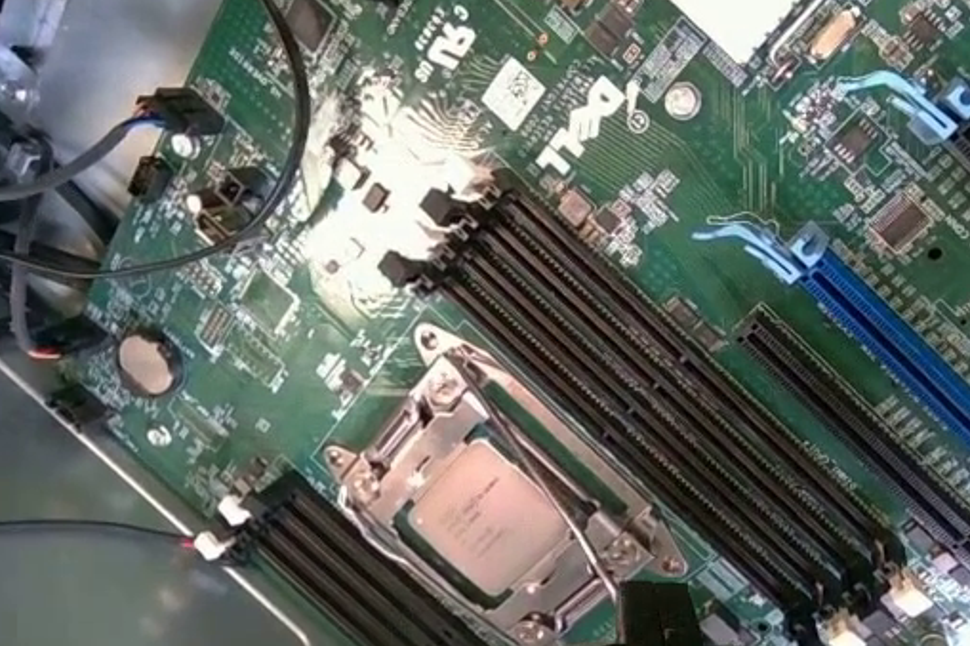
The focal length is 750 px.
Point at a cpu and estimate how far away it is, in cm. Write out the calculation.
Position in the image: (486, 515)
Edge pixels: (434, 478), (535, 568)
Size in the image = sqrt((535 - 434)^2 + (568 - 478)^2) = 135 px
Real size: about 4.1 cm
Distance = focal length * real size / size in the image = 750 * 4.1 / 135 = 22.8 cm
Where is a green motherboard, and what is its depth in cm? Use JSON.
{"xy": [618, 147], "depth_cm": 18.2}
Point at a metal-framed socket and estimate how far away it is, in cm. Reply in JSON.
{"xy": [418, 427], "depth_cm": 22.3}
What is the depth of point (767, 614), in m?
0.22
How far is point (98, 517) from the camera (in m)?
0.25
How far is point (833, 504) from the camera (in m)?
0.20
